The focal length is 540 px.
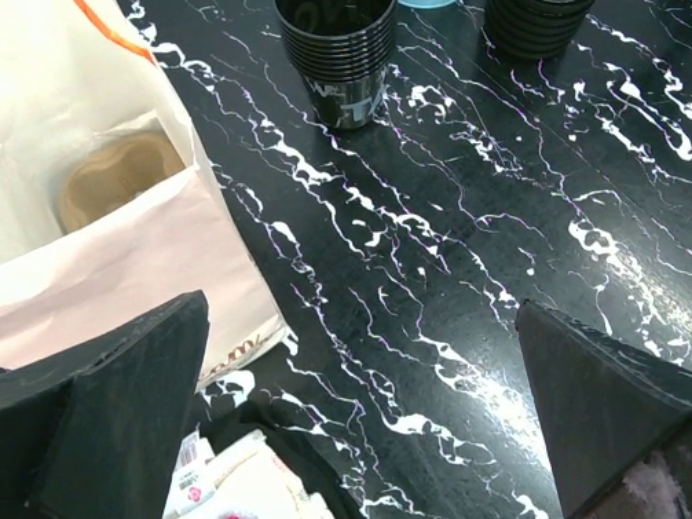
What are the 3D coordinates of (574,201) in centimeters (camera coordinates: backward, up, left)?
(-45.6, 5.0, -19.9)

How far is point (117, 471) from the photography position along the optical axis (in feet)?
0.327

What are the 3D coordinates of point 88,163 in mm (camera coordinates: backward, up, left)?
(-451, 80, 213)

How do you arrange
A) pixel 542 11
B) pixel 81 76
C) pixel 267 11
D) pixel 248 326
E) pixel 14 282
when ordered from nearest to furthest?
pixel 14 282
pixel 248 326
pixel 81 76
pixel 542 11
pixel 267 11

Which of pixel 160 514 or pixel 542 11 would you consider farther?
pixel 542 11

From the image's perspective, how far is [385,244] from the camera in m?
0.455

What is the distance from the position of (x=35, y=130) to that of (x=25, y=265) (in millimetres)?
274

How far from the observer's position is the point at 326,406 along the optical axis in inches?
16.45

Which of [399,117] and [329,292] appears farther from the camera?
[399,117]

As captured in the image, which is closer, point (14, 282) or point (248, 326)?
point (14, 282)

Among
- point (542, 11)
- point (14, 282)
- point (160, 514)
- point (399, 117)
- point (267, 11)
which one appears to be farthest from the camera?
point (267, 11)

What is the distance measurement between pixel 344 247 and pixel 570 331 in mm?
347

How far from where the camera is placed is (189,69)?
1.719ft

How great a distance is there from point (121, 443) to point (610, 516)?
90 millimetres

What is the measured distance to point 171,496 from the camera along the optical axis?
14.45 inches

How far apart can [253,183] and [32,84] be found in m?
0.180

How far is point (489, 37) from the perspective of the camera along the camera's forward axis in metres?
0.510

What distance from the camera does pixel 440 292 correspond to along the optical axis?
1.442ft

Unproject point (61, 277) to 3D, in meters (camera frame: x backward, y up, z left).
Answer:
(-0.190, -0.006, 0.099)

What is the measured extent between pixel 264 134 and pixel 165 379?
0.403 m

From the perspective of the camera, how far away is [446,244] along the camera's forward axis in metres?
0.452

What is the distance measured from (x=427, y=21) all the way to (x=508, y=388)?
35.9 cm

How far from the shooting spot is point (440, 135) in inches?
19.06
